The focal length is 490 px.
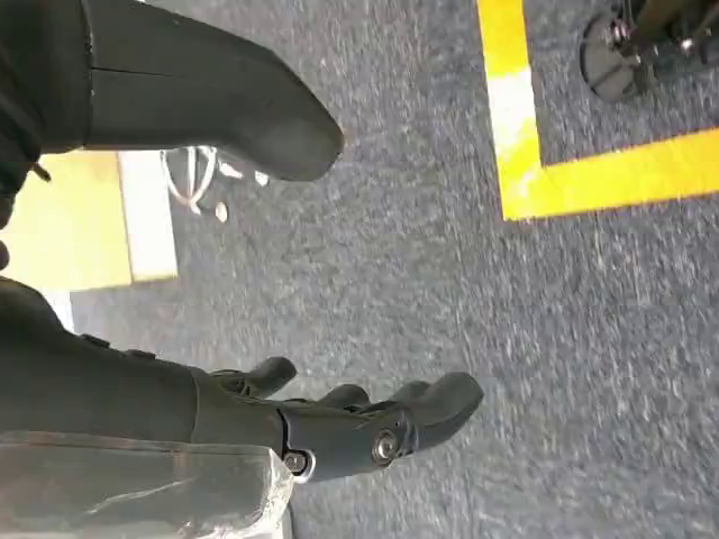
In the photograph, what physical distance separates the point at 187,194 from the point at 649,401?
1124mm

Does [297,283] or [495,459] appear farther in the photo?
[297,283]

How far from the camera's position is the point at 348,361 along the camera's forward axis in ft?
2.946

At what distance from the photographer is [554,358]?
0.611 meters

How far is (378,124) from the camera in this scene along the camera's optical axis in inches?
30.33

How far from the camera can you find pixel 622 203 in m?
0.531

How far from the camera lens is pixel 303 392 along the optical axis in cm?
101.4

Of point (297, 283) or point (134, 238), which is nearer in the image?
point (297, 283)

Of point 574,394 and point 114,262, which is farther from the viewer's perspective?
point 114,262

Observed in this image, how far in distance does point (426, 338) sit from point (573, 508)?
0.293 m

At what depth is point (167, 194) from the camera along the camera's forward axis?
1.370m

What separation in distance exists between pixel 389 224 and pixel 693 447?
0.480 meters

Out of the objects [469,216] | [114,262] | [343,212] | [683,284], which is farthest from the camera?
[114,262]

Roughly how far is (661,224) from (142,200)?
4.207ft

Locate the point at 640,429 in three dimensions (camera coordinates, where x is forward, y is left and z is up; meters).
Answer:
(0.547, -0.314, -0.179)

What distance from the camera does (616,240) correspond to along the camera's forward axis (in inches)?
21.27

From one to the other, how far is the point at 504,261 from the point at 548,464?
27.1 cm

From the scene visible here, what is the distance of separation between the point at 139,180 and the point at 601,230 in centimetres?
123.4

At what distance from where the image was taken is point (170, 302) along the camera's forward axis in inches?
57.18

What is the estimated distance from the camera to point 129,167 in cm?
135.9

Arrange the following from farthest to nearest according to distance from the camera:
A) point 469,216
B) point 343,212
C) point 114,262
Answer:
point 114,262 → point 343,212 → point 469,216

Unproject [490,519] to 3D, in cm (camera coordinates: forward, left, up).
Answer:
(71.5, -19.2, -36.8)

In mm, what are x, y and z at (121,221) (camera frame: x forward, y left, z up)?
(1348, 671, 135)
